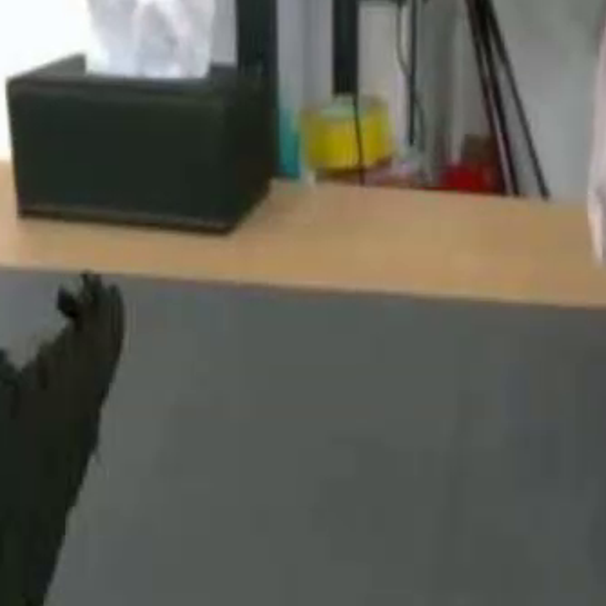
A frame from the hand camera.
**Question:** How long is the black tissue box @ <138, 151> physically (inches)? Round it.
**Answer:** The estimate for the length of the black tissue box @ <138, 151> is 9 inches.

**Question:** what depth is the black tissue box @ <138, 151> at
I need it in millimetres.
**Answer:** Measured from the camera, the black tissue box @ <138, 151> is 764 millimetres away.

